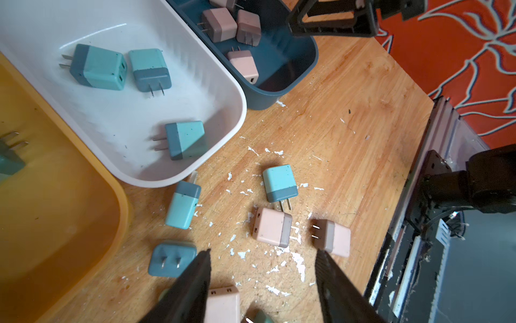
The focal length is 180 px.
<question>If you stood beside the camera facing the same way as the lens, which side is the yellow tray at (x=65, y=204) on, left or right?</question>
<answer>left</answer>
<question>Suppose the yellow tray at (x=65, y=204) gets flicked horizontally so it leaves the picture as soon as possible. Does it go left or right?</question>
<answer>left</answer>
<question>Does the white tray at (x=115, y=120) lie within pixel columns 0 to width / 2?</question>
<answer>yes</answer>
<question>Suppose a hand presses on the camera-view right side of the teal plug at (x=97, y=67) and shoves it sideways; will the teal plug go toward the gripper or away from the gripper?</question>
<answer>away from the gripper</answer>
